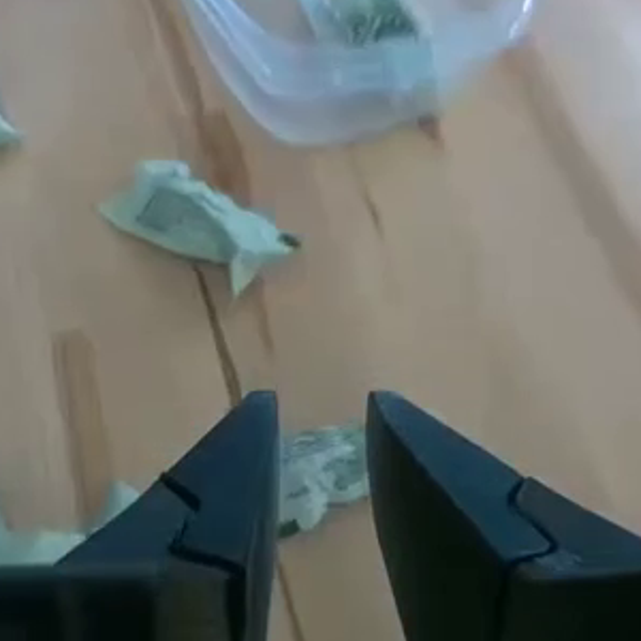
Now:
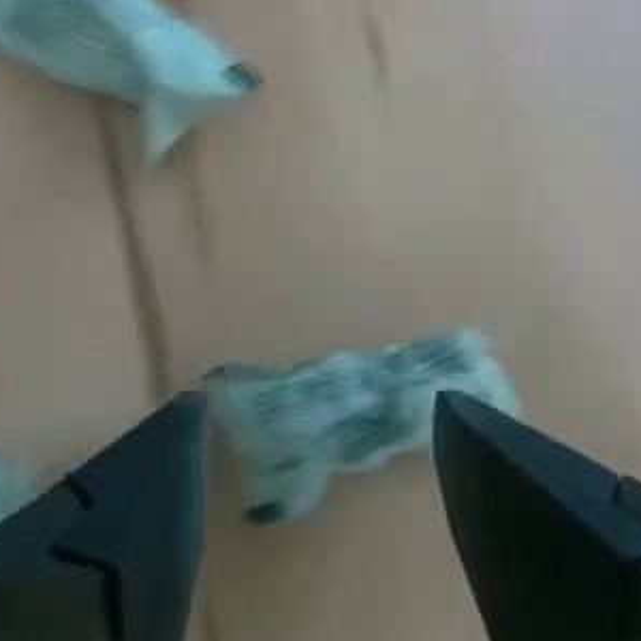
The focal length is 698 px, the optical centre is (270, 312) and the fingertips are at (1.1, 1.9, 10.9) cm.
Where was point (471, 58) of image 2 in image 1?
[440, 221]
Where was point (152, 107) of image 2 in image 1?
[235, 264]
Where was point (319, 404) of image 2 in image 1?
[315, 452]
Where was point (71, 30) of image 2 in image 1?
[182, 220]
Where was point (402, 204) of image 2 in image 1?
[402, 317]
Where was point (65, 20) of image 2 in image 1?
[179, 214]
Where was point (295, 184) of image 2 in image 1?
[329, 308]
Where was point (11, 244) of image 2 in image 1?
[145, 356]
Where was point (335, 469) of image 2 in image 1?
[330, 497]
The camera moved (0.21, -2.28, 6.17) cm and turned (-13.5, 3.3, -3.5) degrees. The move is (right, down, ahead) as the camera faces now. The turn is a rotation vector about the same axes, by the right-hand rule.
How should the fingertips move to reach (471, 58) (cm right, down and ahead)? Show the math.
Match in image 1: (440, 221)
Lens distortion: small
Corrected for the turn = (440, 221) rotated by (13.5, -3.3, 3.5) degrees = (417, 58)
Disparity in x = 417 - 471 = -54 px
Pixels from centre = 417 - 270 = 147 px
Depth = (focal length * move right - pixels from centre * move ahead) / disparity = (698 * 0.21 - 147 * 6.17) / (-54) = (146.58 - 906.99) / (-54) = -760.41 / (-54) = 14.1 cm
Right of the camera = (x - centre x) * depth / focal length = (471 - 270) * 14.1 / 698 = 4.1 cm
Down from the camera = (y - centre y) * depth / focal length = (58 - 312) * 14.1 / 698 = -5.1 cm
From the fingertips = (right, down, depth) - fingertips = (4.1, -5.1, 14.1) - (1.1, 1.9, 10.9) = (3.0, -7.0, 3.2) cm
Between the fingers? no
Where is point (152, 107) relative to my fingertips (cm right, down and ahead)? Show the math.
Match in image 1: (235, 264)
Lens distortion: small
Corrected for the turn = (235, 264) rotated by (13.5, -3.3, 3.5) degrees = (200, 89)
Disparity in x = 200 - 152 = 48 px
Pixels from centre = 200 - 270 = -70 px
Depth = (focal length * move right - pixels from centre * move ahead) / disparity = (698 * 0.21 - (-70) * 6.17) / 48 = (146.58 - (-431.9)) / 48 = 578.48 / 48 = 12.1 cm
Right of the camera = (x - centre x) * depth / focal length = (152 - 270) * 12.1 / 698 = -2.0 cm
Down from the camera = (y - centre y) * depth / focal length = (107 - 312) * 12.1 / 698 = -3.6 cm
From the fingertips = (right, down, depth) - fingertips = (-2.0, -3.6, 12.1) - (1.1, 1.9, 10.9) = (-3.1, -5.5, 1.2) cm
Between the fingers? no
